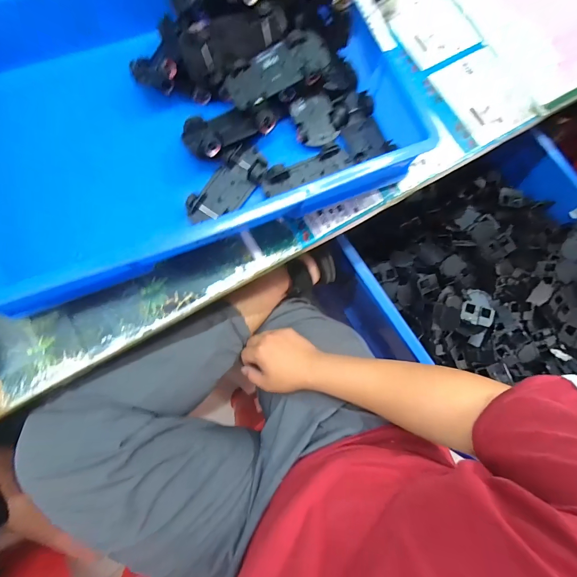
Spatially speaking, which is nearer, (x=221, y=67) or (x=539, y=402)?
(x=539, y=402)

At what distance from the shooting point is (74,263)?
461 mm

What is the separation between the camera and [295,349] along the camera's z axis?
1.503 ft

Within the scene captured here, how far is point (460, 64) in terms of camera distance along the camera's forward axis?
478 millimetres

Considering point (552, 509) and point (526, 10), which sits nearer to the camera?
point (552, 509)

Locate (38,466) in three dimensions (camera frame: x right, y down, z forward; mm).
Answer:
(-303, 215, 366)

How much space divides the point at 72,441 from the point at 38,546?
686 millimetres

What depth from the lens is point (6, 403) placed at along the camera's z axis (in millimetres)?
353

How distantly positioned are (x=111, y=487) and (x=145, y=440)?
0.059 meters

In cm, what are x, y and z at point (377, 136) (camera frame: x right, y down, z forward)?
(12.5, -21.4, 42.5)

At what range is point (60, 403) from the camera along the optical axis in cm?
38.7

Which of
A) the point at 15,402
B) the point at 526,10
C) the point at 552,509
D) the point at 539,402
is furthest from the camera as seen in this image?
the point at 526,10

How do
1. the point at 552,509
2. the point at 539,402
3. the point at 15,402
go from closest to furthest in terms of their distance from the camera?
the point at 552,509 → the point at 539,402 → the point at 15,402

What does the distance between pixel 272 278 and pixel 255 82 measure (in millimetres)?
278

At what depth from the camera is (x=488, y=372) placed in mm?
552

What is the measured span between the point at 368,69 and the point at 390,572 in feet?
1.781

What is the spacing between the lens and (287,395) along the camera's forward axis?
467mm

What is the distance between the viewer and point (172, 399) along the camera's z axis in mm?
413

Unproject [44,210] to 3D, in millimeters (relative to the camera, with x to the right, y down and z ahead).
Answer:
(-372, -119, 460)

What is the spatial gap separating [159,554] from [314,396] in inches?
10.73

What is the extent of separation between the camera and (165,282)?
382 millimetres

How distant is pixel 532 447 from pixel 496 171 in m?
0.618
